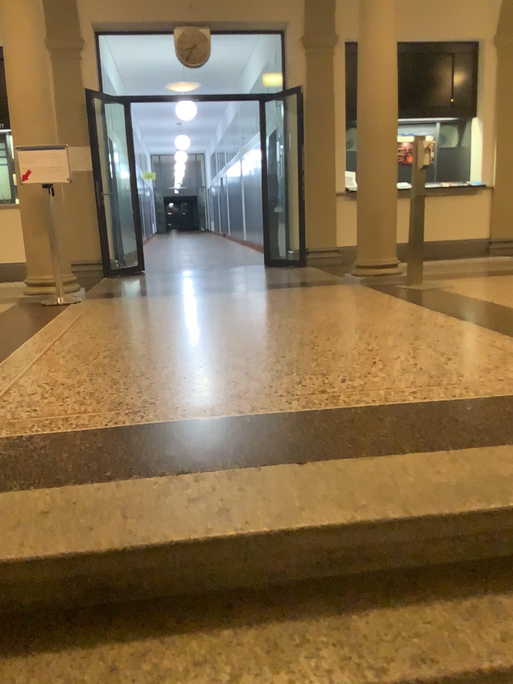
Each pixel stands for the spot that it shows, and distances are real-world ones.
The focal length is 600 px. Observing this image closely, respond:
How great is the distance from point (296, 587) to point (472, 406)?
3.49 feet

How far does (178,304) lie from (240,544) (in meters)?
3.47

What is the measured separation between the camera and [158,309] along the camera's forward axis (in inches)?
179

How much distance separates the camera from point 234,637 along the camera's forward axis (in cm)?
124

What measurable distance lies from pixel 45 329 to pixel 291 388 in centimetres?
224

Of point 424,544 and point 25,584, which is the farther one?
point 424,544

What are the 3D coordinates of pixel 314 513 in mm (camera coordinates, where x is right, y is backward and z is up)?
(138, -1443, -412)

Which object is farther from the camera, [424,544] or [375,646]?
[424,544]

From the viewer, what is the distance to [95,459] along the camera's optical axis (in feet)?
5.94

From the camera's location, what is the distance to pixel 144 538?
1364mm

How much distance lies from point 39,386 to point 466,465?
6.04 ft

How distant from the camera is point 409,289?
4.98m

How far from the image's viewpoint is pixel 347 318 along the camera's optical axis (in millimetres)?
3939

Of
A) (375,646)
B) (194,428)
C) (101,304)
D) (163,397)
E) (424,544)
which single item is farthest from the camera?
(101,304)

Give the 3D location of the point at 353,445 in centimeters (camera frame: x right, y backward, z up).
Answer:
(30, -185, -32)

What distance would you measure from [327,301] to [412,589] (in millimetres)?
3370

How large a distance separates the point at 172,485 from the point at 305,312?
270 cm

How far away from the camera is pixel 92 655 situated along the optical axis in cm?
121

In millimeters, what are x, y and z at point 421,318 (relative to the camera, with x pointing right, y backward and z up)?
(1053, -3833, 152)

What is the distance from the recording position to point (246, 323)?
12.7 feet

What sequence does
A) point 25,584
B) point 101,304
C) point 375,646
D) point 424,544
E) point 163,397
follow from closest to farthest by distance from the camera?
point 375,646, point 25,584, point 424,544, point 163,397, point 101,304

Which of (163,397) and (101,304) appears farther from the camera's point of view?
(101,304)

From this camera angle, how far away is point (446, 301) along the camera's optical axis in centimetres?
438
